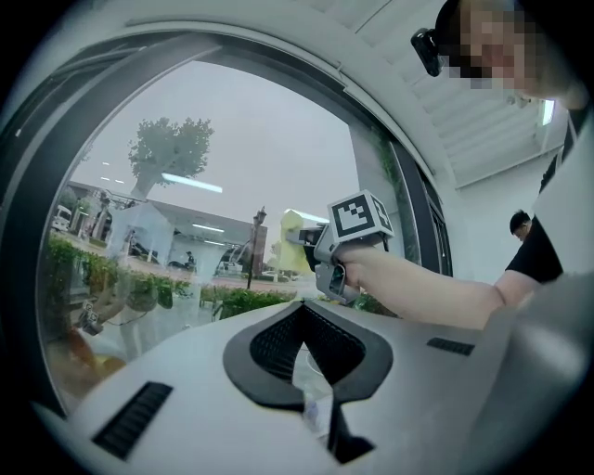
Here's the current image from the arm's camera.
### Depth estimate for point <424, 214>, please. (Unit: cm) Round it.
~77 centimeters.

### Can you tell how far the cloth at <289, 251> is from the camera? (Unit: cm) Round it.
~29 centimeters.

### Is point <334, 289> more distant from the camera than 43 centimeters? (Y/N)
N.

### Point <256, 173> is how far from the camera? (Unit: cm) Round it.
~56 centimeters.

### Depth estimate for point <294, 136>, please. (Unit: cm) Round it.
~67 centimeters.

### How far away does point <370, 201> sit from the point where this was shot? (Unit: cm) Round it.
~17 centimeters.

